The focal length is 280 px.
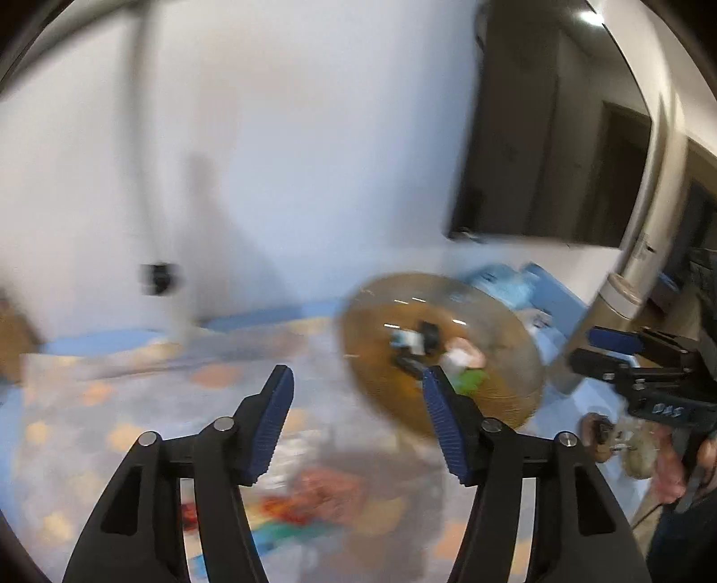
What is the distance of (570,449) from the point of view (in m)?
0.054

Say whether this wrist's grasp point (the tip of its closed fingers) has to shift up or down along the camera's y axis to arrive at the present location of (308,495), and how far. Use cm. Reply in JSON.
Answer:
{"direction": "down", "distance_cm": 13.8}

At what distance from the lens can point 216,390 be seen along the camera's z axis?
268mm

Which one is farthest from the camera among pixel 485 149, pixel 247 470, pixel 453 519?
pixel 485 149

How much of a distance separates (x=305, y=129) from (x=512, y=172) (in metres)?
0.266

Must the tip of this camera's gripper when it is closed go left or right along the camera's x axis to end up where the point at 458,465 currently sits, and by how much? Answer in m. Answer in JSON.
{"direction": "right", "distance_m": 0.031}

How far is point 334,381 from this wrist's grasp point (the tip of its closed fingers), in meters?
0.203

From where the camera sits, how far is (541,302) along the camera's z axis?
1.643 feet

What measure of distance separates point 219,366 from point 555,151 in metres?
0.556

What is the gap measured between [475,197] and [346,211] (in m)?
0.171

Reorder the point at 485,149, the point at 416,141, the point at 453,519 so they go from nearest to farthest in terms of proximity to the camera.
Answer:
1. the point at 453,519
2. the point at 485,149
3. the point at 416,141

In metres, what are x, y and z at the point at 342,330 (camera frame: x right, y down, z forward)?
(-0.014, 0.032, 0.291)

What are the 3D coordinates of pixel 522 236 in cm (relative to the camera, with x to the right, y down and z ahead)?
(26.6, -10.2, 37.1)

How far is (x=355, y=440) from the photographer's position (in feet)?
0.870

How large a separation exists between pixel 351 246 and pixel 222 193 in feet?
0.652

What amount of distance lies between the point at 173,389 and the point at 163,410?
0.092ft

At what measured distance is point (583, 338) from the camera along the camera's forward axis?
0.288 m

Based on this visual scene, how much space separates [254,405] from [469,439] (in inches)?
2.78

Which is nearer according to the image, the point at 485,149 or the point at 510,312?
the point at 485,149

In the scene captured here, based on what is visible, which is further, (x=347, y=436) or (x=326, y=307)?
(x=326, y=307)

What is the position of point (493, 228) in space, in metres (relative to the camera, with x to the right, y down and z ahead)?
(0.189, -0.099, 0.335)

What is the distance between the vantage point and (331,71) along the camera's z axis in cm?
23.3

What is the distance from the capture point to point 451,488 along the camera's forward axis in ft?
0.735

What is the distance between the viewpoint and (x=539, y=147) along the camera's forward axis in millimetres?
278

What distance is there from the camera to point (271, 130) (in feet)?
0.849

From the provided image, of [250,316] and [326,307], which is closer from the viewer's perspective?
[250,316]

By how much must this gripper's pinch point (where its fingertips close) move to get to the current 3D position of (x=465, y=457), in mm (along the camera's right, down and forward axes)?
(31, 10, -67)
